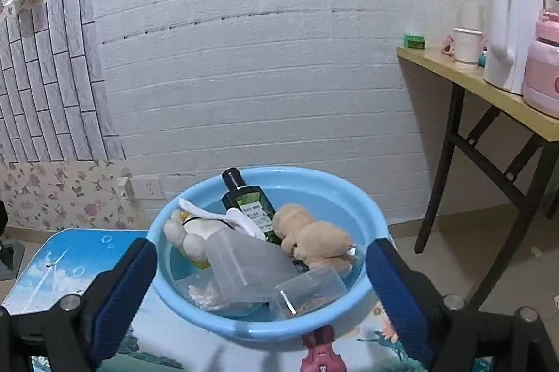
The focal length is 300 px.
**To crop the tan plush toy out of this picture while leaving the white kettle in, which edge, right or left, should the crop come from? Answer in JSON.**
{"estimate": "left"}

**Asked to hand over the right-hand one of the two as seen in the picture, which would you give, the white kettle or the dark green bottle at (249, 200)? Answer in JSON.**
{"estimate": "the white kettle"}

